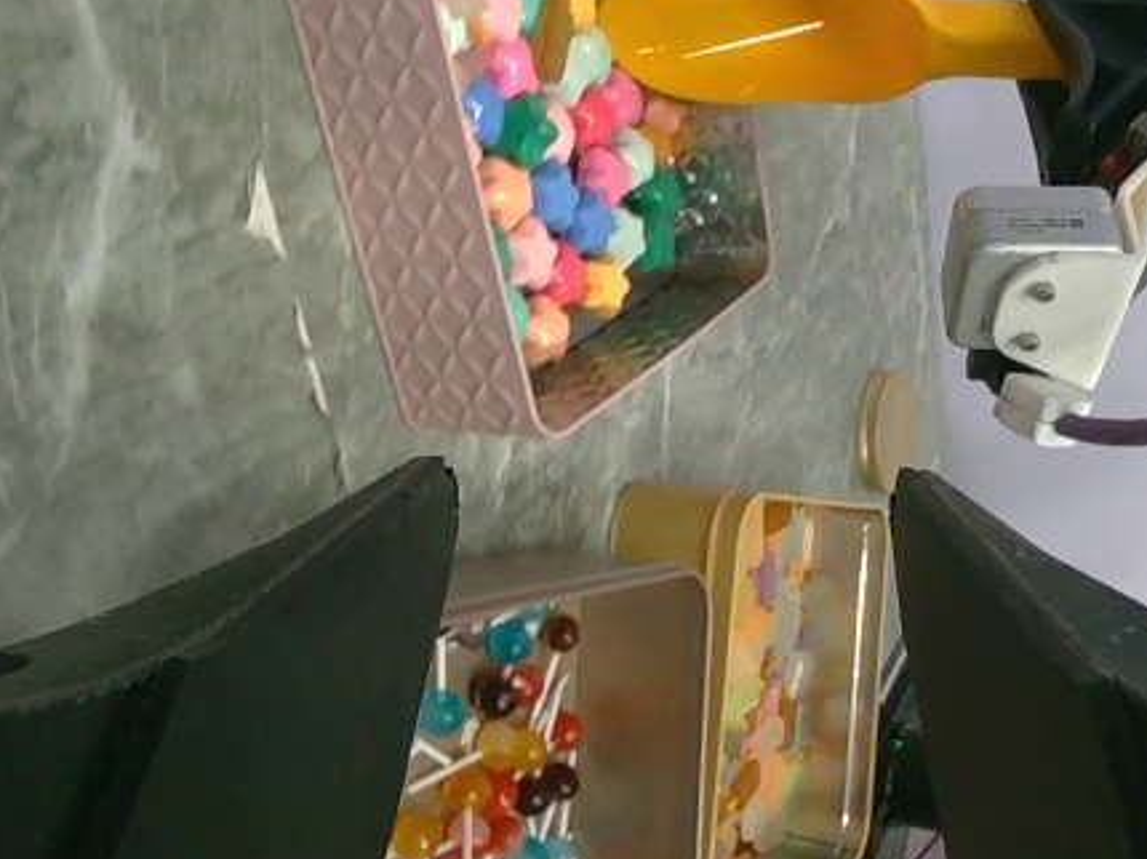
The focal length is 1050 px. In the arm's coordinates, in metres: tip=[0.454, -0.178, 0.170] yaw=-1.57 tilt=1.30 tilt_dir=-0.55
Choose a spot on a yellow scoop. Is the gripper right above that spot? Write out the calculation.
Yellow scoop: pixel (828, 22)
Spot straight below the gripper: (51, 464)
Error right in the image ~ 0.206 m
Error up in the image ~ 0.156 m
Image right, in the arm's axes = (cos(yaw), sin(yaw)) = (cos(-1.57), sin(-1.57)) = (0.001, -1.000)
Image up, in the arm's axes = (-sin(yaw), cos(yaw)) = (1.000, 0.001)
Move = error right * image right + error up * image up = 0.206 * (0.001, -1.000) + 0.156 * (1.000, 0.001) = (0.156, -0.206) m
Goal = tip + move = (0.454, -0.178) + (0.156, -0.206) = (0.610, -0.384) m
Distance to move = sqrt(0.156**2 + (-0.206)**2) = 0.258 m
Lined up (within 0.02 m)? 0.258 >= 0.02, so no
